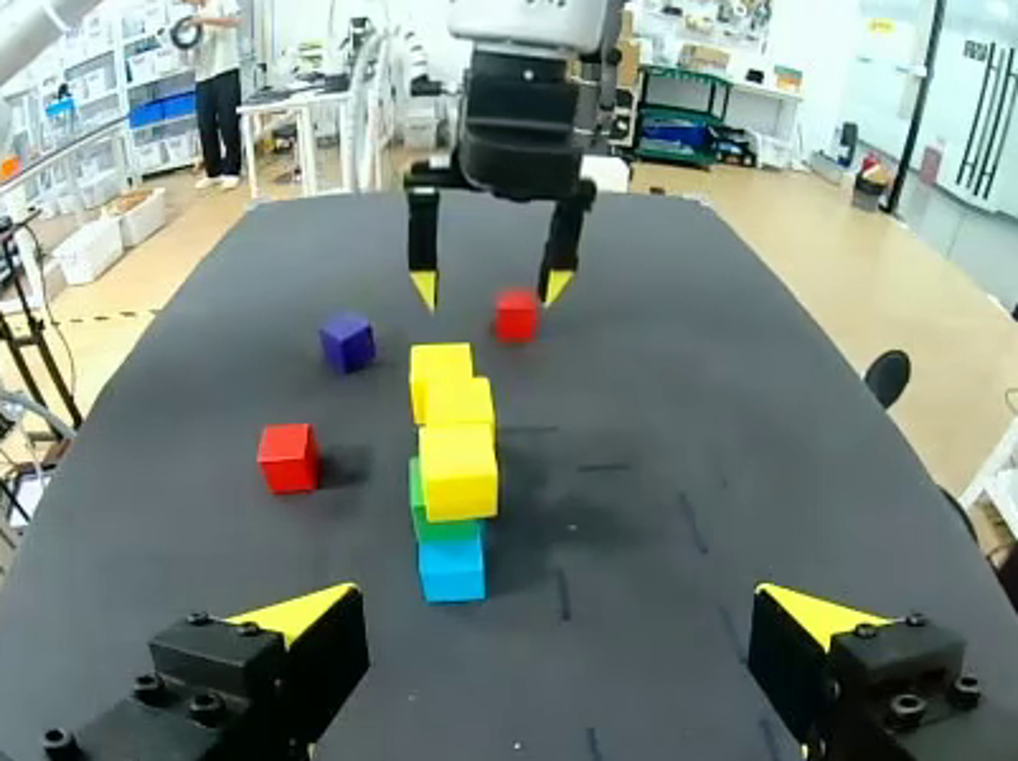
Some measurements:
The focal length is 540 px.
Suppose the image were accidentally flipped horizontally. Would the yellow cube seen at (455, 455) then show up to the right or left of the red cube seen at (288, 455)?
left
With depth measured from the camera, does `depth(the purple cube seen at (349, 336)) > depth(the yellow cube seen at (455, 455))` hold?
yes
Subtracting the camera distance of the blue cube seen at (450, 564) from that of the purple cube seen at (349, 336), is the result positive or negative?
positive
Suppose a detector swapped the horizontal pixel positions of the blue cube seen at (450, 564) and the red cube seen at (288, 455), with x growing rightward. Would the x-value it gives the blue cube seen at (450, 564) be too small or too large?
too small
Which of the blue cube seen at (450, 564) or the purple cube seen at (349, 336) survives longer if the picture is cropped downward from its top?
the blue cube
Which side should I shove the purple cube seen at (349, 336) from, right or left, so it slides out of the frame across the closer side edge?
right
